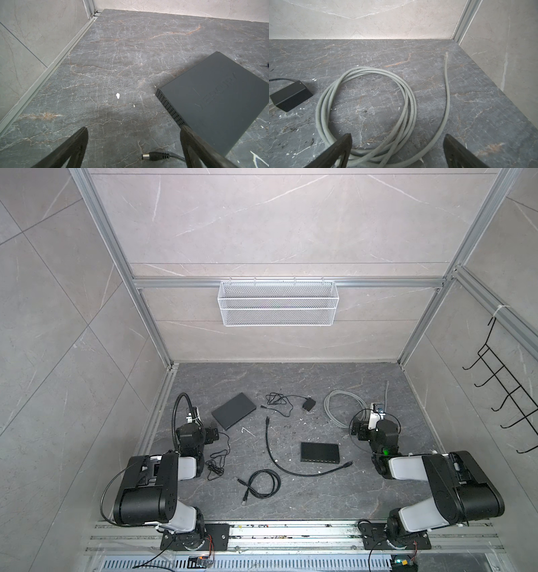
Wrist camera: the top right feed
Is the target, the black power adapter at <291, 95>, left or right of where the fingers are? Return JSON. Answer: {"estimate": "left"}
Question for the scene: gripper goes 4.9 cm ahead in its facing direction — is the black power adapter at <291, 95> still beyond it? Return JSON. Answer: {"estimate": true}
